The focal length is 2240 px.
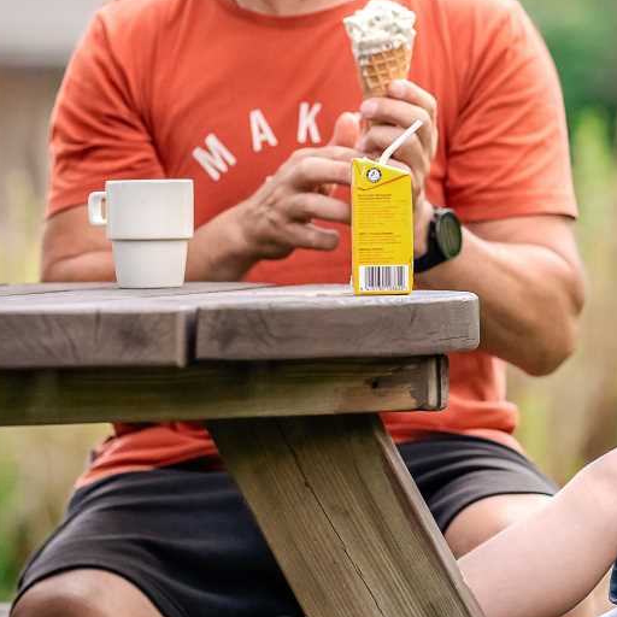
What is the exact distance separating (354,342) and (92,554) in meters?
0.90

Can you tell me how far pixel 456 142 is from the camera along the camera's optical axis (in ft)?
11.5

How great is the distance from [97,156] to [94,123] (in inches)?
2.2

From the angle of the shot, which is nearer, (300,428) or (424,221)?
(300,428)

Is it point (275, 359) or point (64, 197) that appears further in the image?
point (64, 197)

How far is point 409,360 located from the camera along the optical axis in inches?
101

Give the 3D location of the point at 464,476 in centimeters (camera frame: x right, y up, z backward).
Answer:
(23, -24, -330)

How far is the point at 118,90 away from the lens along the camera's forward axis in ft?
12.0

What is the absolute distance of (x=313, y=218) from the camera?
3.10 metres

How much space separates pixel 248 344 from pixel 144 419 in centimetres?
24

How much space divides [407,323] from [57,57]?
22110 millimetres

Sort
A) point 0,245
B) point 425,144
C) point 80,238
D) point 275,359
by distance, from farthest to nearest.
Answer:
point 0,245, point 80,238, point 425,144, point 275,359

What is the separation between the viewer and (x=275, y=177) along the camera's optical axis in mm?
3109

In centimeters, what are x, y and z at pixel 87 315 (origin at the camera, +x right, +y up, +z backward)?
(-23, -1, -233)

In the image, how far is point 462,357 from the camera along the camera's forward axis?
3.51 metres

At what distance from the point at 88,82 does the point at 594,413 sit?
16.5 ft

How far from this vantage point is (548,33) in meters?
29.3

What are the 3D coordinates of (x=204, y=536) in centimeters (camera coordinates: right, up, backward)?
(-15, -33, -328)

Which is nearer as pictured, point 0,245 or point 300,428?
point 300,428

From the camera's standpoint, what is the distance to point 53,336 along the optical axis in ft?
7.62

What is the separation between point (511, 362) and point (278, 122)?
0.53 metres

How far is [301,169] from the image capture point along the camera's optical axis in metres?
3.04

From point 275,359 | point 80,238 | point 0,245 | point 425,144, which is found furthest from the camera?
point 0,245
